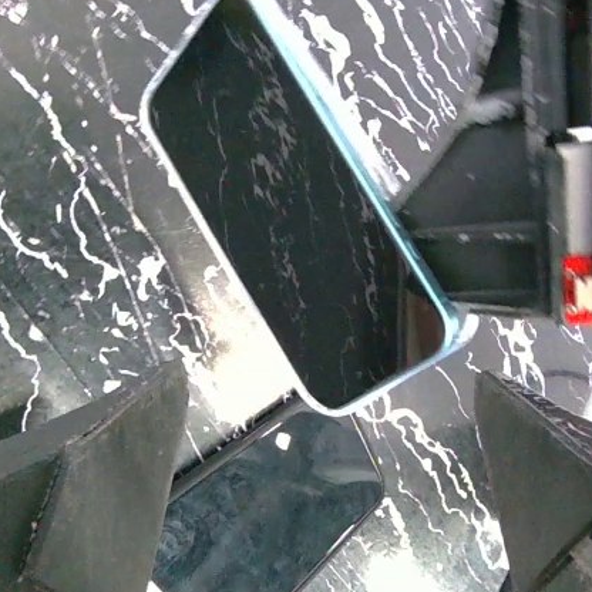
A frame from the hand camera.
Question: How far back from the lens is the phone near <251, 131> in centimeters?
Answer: The phone near <251, 131> sits about 19.6cm away.

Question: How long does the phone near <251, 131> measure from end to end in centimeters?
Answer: Around 14.6cm long.

